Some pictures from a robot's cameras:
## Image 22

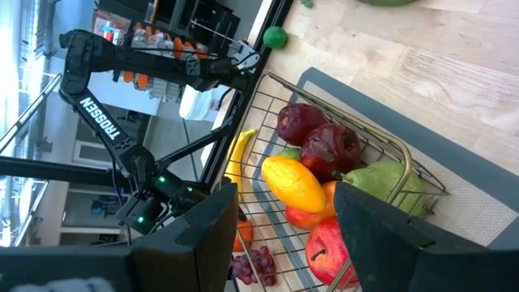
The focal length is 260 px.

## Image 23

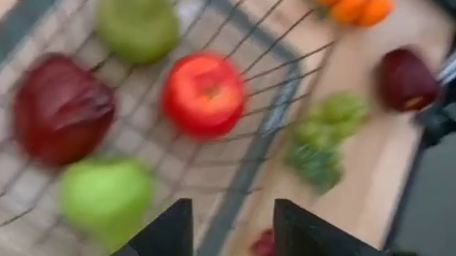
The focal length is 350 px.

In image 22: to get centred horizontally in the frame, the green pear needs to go left.
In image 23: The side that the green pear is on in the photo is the left.
